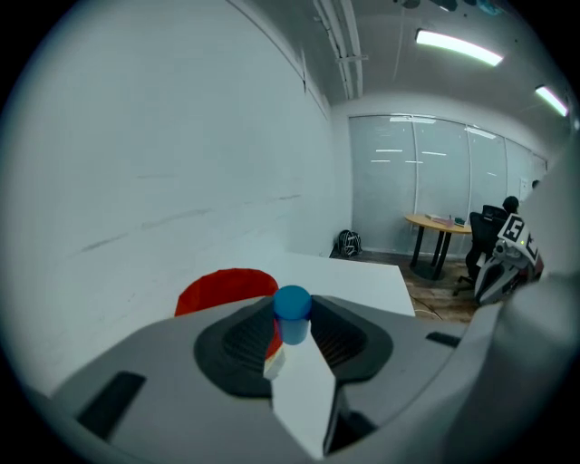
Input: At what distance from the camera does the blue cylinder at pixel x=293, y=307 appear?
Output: About 9.3cm
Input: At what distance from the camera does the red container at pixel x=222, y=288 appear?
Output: About 26.6cm
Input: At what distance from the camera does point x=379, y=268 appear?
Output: About 53.3cm
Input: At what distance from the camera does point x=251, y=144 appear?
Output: About 48.1cm
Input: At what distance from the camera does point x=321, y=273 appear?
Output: About 55.4cm
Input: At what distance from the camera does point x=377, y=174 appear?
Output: About 189.1cm
